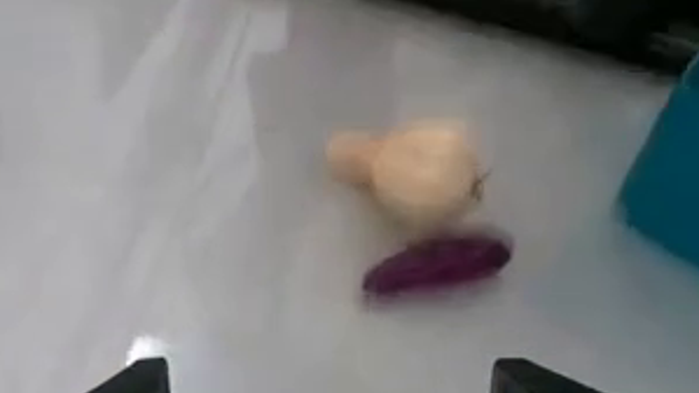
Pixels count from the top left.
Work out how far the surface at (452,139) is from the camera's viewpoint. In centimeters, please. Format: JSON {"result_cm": 28.6}
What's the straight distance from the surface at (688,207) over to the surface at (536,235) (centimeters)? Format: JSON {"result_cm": 5.9}
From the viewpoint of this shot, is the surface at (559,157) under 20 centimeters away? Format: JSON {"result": false}
